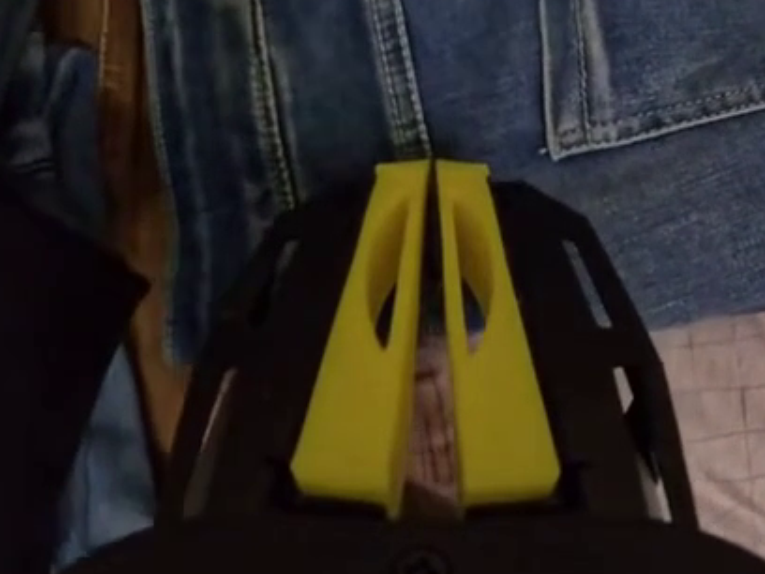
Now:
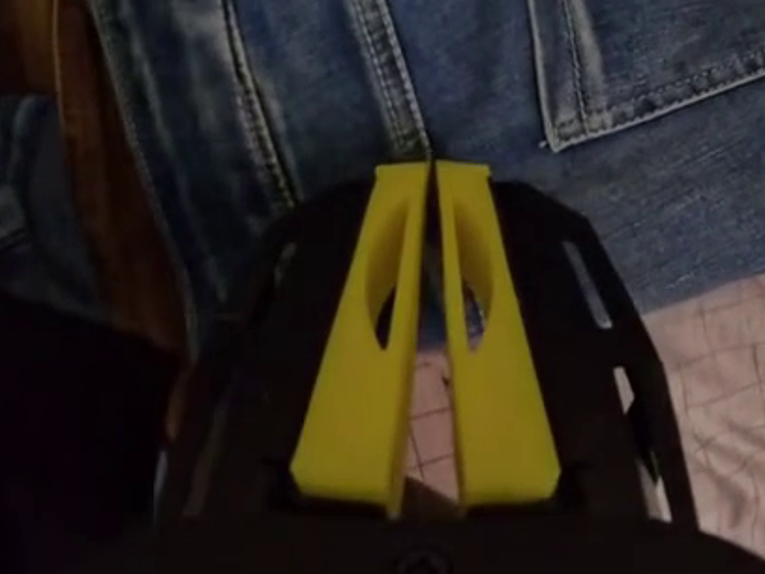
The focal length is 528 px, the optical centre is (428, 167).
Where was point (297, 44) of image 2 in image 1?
[314, 25]
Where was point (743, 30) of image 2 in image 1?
[764, 57]
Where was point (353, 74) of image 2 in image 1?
[362, 58]
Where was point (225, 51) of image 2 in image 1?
[247, 23]
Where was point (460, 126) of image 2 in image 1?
[461, 124]
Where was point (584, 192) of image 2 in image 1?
[581, 201]
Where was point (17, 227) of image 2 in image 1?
[43, 156]
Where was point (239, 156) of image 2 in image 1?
[244, 121]
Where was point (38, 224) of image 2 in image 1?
[60, 160]
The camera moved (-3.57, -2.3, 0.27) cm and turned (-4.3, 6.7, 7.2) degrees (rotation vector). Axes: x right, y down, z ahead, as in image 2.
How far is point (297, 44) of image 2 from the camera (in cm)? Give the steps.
In image 1: (314, 25)
Lens distortion: small
Corrected for the turn = (314, 25) rotated by (4.3, -6.7, -7.2) degrees = (223, -4)
Disparity in x = 223 - 297 = -74 px
Pixels from centre = 223 - 428 = -205 px
Depth = (focal length * move right - pixels from centre * move ahead) / disparity = (528 * (-3.57) - (-205) * 0.27) / (-74) = (-1884.96 - (-55.35)) / (-74) = -1829.61 / (-74) = 24.7 cm
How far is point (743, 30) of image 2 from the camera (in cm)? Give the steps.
In image 1: (764, 57)
Lens distortion: too large to triangulate
Depth: about 26.0 cm
